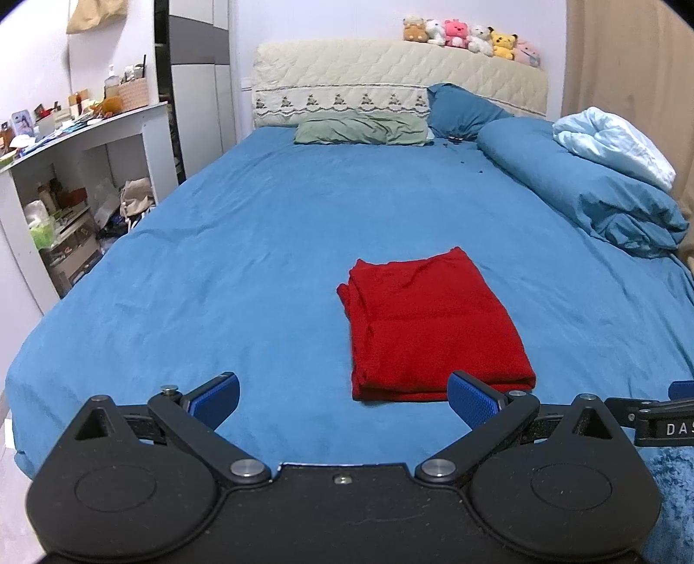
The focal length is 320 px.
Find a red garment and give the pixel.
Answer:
(430, 326)

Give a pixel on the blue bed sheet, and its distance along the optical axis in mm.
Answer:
[259,260], 574 mm

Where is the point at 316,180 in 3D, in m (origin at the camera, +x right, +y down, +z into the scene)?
(-0.076, -0.371, 0.920)

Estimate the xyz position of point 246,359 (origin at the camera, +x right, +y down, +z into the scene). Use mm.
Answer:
(-122, 70, 395)

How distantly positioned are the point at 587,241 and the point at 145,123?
1.38 metres

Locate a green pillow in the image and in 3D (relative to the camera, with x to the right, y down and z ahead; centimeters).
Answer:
(360,129), at (8.2, -78.9, 131.4)

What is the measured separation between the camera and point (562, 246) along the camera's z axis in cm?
61.1

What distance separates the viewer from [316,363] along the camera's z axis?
1.281 feet

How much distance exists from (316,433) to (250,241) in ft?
1.42

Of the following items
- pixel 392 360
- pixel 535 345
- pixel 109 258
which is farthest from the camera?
pixel 109 258

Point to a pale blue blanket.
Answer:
[616,147]

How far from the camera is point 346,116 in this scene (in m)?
1.38

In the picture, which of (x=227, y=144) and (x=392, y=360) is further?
(x=227, y=144)

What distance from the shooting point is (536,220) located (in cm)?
70.4

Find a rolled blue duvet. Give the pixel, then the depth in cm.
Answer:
[585,191], 61.9 cm

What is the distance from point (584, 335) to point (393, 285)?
12.94 inches

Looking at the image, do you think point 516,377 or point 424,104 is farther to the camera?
point 424,104

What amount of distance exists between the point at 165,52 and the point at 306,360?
1357 millimetres

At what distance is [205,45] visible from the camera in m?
1.14

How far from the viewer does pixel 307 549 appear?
41mm

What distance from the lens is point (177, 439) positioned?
7.2 cm

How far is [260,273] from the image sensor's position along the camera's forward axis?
542mm
